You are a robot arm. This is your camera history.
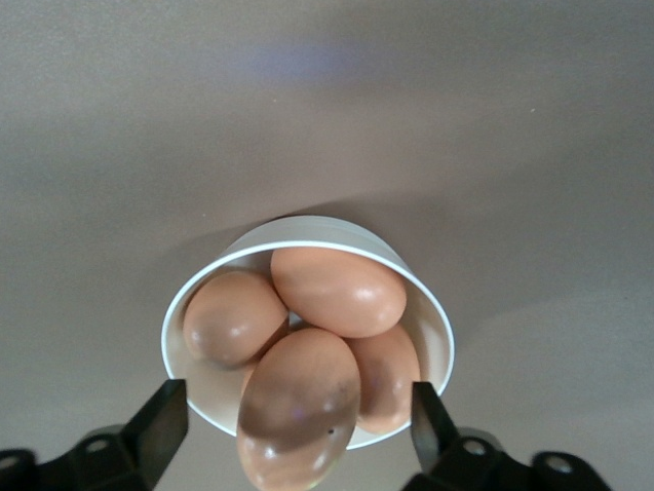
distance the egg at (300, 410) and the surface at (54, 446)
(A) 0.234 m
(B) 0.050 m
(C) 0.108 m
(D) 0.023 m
(A)
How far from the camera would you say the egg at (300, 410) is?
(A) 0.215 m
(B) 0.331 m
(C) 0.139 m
(C)
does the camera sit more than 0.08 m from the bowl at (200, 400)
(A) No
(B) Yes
(B)
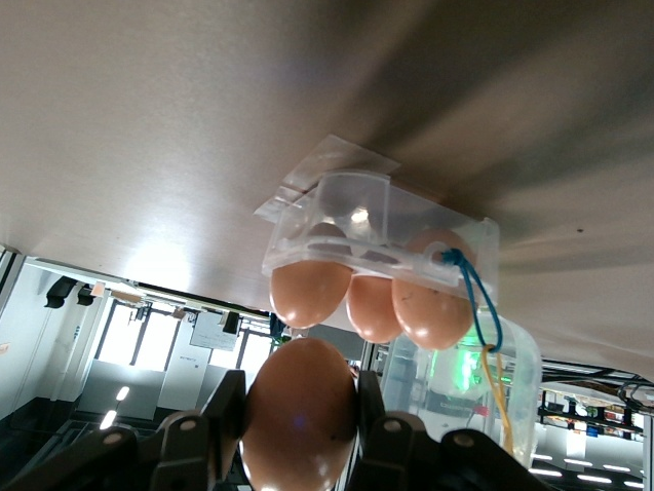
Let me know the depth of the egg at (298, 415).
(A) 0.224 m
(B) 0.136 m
(B)
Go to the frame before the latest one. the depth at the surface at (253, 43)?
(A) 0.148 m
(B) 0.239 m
(A)
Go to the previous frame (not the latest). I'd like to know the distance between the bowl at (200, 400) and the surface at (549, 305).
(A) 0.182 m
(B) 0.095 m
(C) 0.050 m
(A)
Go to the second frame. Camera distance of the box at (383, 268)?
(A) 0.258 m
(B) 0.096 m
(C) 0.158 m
(C)
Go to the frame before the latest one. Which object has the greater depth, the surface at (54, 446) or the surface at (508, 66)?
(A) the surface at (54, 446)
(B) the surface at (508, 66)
(A)
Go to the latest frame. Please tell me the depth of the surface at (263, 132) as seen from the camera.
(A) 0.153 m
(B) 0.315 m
(A)
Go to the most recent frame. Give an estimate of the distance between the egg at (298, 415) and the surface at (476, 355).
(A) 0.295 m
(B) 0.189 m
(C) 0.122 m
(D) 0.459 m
(C)
